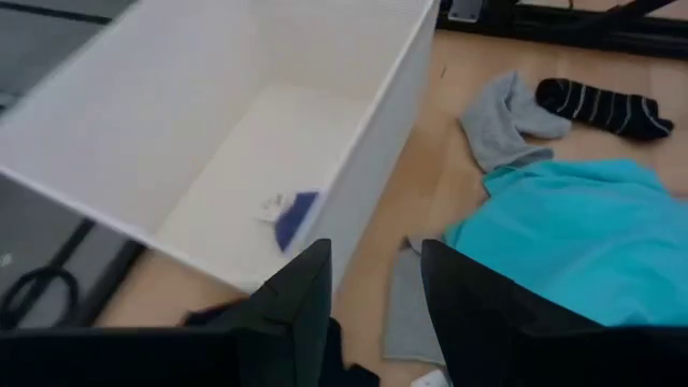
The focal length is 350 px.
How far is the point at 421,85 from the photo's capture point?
42.9cm

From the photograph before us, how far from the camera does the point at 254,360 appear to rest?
42mm

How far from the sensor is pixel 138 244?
44.7 cm

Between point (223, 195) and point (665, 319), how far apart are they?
48.3 cm

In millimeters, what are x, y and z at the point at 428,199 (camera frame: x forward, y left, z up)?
(450, -105, -3)

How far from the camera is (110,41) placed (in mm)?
354

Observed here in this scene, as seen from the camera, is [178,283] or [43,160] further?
[178,283]

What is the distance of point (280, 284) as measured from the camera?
75mm

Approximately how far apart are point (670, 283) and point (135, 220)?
0.553m

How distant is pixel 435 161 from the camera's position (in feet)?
1.576

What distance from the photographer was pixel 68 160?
0.344 m

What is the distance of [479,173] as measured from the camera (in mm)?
464

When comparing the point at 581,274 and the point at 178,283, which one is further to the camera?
the point at 178,283

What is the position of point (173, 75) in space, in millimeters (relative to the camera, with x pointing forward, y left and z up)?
(429, 215, 150)

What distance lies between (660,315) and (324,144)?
40.5 centimetres

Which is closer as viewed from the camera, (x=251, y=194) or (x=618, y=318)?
(x=618, y=318)

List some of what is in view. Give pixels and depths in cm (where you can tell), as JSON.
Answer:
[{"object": "bin", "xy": [376, 119], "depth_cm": 27.3}, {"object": "blue sock", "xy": [296, 218]}]

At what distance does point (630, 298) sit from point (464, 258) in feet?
0.940
